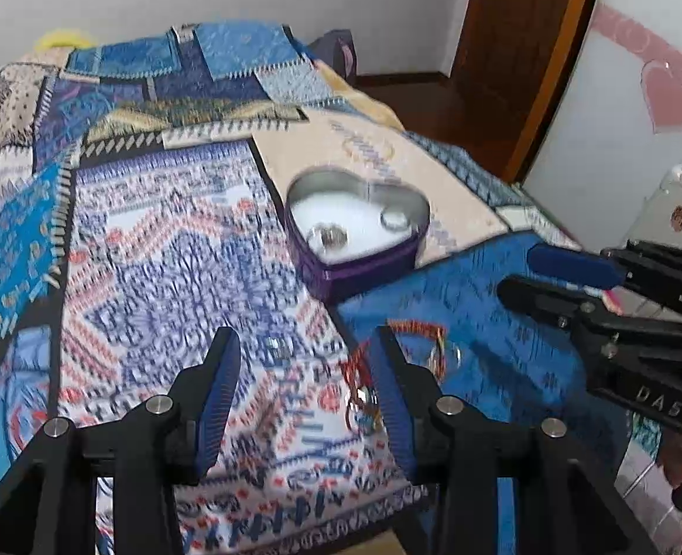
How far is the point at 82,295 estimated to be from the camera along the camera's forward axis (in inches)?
7.25

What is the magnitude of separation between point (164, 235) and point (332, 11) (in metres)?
1.621

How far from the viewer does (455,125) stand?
172.6 centimetres

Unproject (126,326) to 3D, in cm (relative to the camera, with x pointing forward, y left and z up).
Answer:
(18.6, 12.6, -3.2)

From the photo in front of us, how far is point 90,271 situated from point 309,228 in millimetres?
154

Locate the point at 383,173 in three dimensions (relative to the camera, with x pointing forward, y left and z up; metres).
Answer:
(0.312, -0.039, 0.093)

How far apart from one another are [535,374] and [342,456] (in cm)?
13.4

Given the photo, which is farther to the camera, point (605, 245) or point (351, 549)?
point (605, 245)

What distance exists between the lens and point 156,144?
0.285 meters

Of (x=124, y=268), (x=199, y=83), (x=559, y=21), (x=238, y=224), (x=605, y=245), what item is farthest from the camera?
(x=559, y=21)

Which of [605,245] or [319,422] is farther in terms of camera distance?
[605,245]

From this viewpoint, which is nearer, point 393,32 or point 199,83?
point 199,83

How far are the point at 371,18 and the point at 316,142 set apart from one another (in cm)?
162.0

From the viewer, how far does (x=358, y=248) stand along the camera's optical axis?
0.746 feet

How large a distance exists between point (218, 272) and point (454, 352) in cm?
16.0

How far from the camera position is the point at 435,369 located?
20.4 cm

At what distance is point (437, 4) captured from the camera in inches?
61.16

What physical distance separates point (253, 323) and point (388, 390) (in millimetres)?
135

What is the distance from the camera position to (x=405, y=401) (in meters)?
0.080

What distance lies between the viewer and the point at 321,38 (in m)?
1.296

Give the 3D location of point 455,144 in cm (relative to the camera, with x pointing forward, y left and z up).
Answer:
(160.5, -57.0, 63.0)

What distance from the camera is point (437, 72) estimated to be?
1975 mm

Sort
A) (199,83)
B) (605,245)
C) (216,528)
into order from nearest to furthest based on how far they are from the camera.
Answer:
(216,528) → (199,83) → (605,245)
